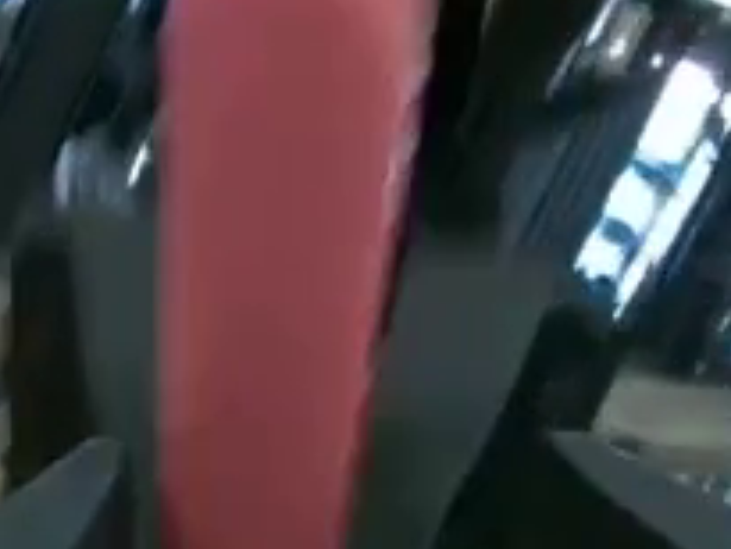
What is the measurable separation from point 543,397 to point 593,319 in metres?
0.01

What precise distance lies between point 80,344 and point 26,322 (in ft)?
0.06

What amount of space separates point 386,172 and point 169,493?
0.03 meters

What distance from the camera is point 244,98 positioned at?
82 millimetres

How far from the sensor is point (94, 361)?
0.469 feet

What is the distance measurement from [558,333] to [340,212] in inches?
3.10

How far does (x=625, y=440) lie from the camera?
7.19 inches

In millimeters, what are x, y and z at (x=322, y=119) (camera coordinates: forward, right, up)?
(83, -3, 11)

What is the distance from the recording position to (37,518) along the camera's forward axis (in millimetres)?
83

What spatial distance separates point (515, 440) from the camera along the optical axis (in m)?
0.16

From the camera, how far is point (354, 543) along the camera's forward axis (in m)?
0.12

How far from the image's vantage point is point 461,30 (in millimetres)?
175

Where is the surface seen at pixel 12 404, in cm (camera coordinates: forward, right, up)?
(16.6, -5.3, -1.9)

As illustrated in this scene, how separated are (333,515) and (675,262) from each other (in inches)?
21.85

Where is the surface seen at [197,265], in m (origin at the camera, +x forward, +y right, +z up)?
(0.087, -0.013, 0.001)

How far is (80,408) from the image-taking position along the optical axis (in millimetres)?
155

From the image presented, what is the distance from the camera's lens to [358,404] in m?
0.09

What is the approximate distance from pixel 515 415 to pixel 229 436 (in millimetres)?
75
